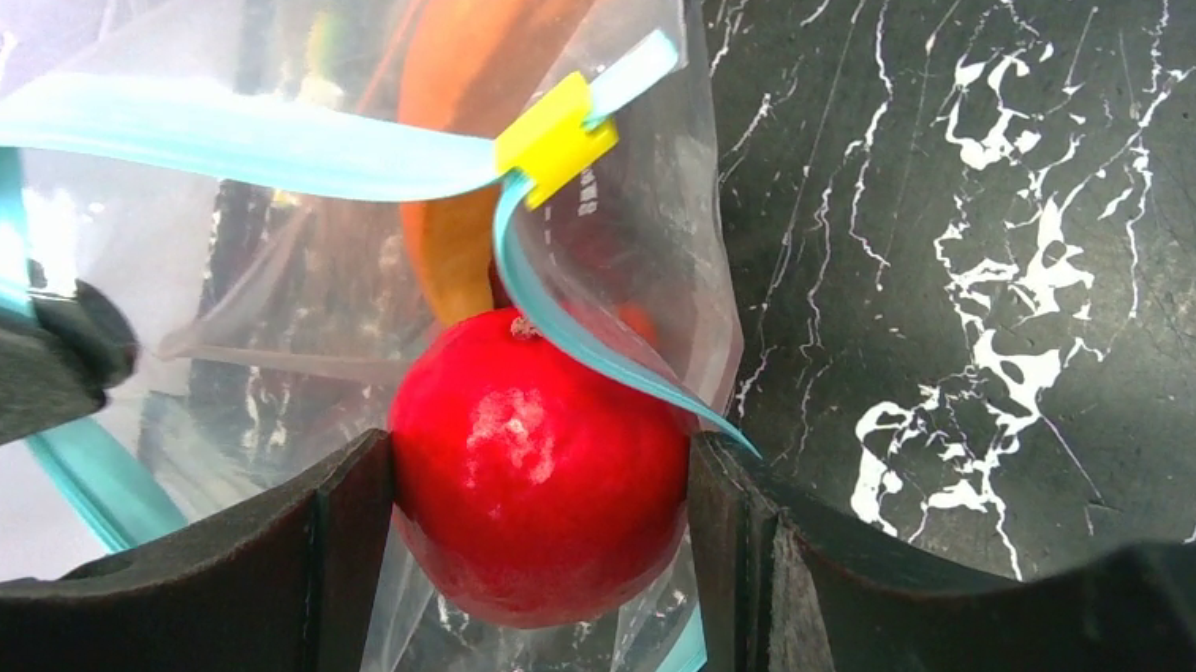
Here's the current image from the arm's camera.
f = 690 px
Is the breadth of the round red food at (540, 453) smaller than 6 inches? Answer yes or no. Answer: Yes
